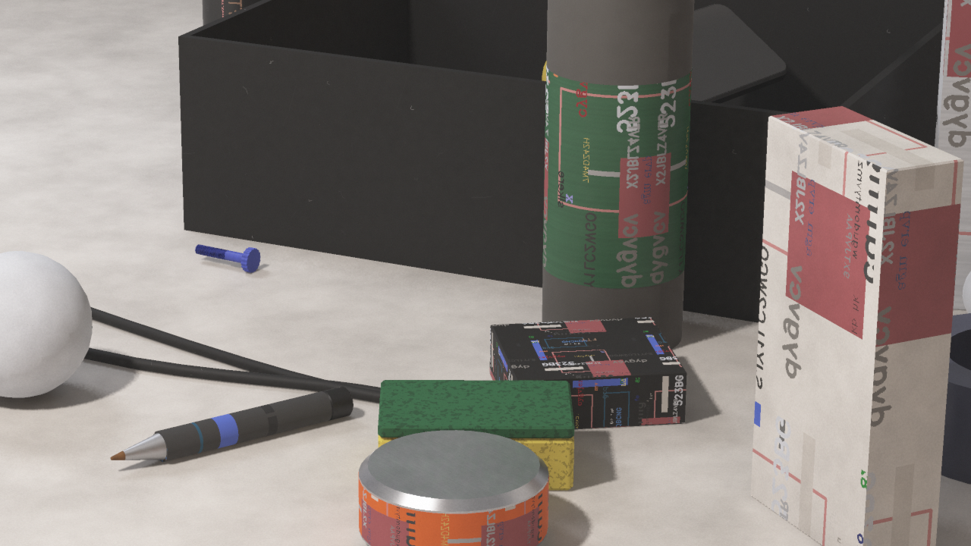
1. Hey, which is nearer the camera, point <679, 305> or the box seen at <854, 328>?
The box seen at <854, 328>
2. Let me know the depth of the marker seen at <241, 426>.
128 cm
3. How much distance separates the camera from the ball seen at <39, 324>?
130 cm
4. What distance separates the ball seen at <39, 324> from point <252, 134>?
29 cm
5. Depth of point <542, 8> from the viewer?
177 cm
6. Give me the depth of point <391, 283>.
150 cm
